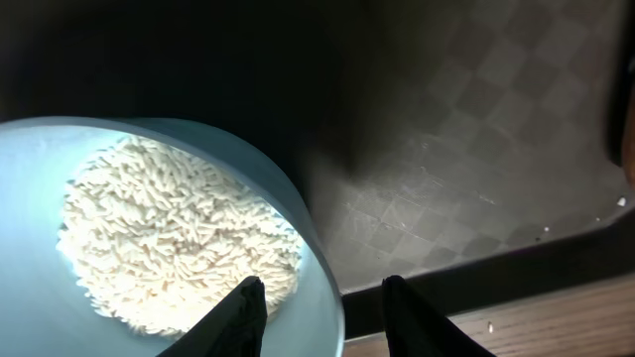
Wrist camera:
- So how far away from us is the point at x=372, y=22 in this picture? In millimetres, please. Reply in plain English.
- Somewhere near 98 mm.
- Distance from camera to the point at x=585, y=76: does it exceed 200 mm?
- no
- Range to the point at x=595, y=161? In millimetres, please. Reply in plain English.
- That's 114 mm.
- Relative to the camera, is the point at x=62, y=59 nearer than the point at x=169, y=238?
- yes
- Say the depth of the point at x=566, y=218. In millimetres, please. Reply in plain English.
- 123 mm or so.
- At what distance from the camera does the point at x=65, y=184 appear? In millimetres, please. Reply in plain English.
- Roughly 122 mm from the viewpoint.
